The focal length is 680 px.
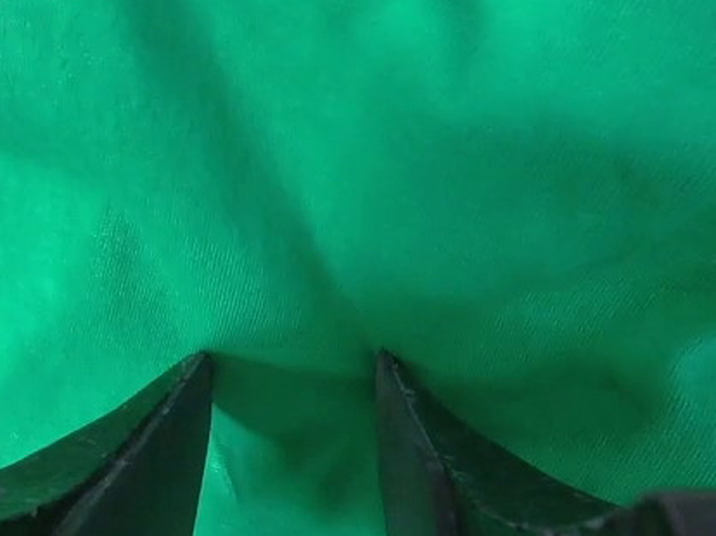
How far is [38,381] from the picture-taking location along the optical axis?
0.15 meters

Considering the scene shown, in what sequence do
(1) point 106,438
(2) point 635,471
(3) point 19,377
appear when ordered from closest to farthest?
(1) point 106,438 < (2) point 635,471 < (3) point 19,377

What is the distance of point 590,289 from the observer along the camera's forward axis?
4.58 inches

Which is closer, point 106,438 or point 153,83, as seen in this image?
point 106,438

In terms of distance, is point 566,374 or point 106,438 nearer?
point 106,438

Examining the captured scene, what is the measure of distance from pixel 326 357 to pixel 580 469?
0.05m

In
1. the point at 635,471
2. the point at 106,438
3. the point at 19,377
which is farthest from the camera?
the point at 19,377

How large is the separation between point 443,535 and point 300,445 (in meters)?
0.07

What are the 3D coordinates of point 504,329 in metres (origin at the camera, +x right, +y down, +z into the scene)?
(0.026, 0.011, 0.122)

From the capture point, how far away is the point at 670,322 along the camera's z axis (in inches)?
4.49

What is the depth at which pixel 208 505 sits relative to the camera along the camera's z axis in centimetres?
14.7

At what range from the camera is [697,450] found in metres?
0.12

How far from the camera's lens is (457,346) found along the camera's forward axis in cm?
12.5

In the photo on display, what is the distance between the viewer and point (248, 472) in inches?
5.66

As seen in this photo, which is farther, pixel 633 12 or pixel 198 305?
pixel 198 305

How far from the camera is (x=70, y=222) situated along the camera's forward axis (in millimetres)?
138

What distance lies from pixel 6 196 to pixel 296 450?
82 millimetres

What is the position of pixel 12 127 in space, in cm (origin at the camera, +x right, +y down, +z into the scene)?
(-7.0, -2.8, 13.3)

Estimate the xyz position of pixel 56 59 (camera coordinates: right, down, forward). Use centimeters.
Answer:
(-5.7, -3.9, 12.5)

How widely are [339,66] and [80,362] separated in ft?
0.28

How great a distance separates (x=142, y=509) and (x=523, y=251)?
0.237 feet

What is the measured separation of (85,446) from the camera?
9.1 centimetres

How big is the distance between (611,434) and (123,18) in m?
0.12
